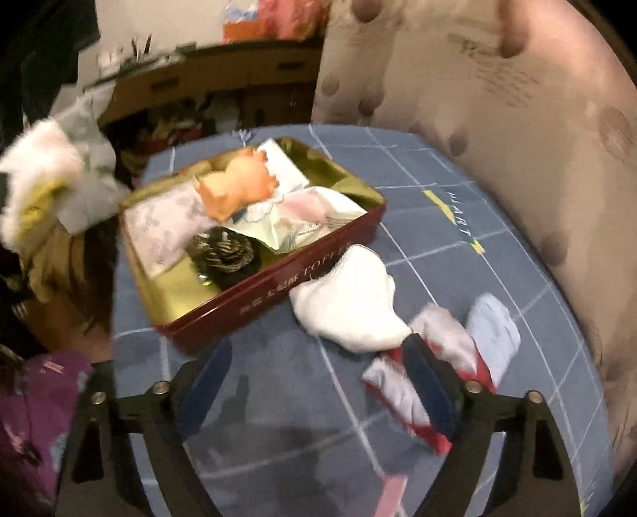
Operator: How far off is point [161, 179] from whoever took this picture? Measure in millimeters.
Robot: Approximately 218 mm.
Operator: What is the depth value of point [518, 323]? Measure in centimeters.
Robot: Its depth is about 22.2 cm.
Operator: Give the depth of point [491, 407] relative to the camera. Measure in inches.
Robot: Looks like 2.2 in.
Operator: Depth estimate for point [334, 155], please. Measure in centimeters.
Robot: It's 37.2 cm away.
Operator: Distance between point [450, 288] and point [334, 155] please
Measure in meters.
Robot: Just about 0.273 m.
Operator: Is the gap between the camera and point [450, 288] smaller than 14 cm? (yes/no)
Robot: no
